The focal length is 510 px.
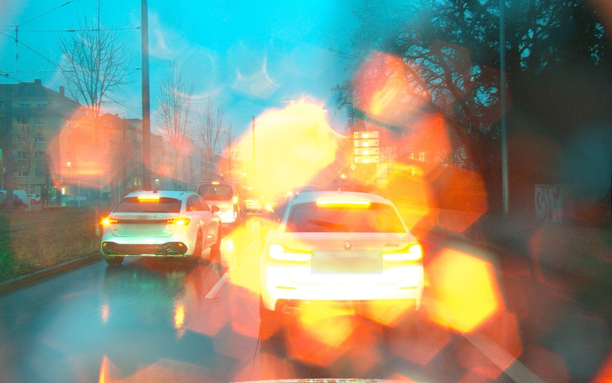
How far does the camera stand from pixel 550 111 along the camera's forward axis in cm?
1008

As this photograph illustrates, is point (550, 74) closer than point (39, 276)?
No

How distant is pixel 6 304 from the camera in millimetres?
6755

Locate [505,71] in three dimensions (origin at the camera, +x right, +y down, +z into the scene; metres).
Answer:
(5.85, -3.36, 15.45)

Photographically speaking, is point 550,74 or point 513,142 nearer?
point 550,74

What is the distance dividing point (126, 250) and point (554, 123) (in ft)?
28.0

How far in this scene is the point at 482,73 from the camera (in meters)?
16.1

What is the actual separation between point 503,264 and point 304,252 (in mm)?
6376

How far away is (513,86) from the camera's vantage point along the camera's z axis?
1491 centimetres

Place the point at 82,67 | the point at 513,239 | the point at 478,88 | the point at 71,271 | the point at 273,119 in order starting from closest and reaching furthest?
the point at 273,119 → the point at 71,271 → the point at 513,239 → the point at 82,67 → the point at 478,88

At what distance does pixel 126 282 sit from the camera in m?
9.37

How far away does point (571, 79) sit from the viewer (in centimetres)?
917

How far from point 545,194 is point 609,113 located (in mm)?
3274

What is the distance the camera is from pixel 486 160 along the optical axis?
1646 cm

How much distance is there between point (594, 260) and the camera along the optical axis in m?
8.24

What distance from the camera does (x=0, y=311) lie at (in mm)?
6625

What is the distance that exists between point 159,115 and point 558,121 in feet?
63.2

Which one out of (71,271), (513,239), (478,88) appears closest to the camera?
(71,271)

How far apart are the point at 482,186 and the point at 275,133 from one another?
13.5 metres

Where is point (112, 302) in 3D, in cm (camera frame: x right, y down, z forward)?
(-363, 198, 941)

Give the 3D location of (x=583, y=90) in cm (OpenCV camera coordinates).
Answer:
(486, -166, 918)

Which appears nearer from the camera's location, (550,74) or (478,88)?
(550,74)

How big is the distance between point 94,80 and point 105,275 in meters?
7.31
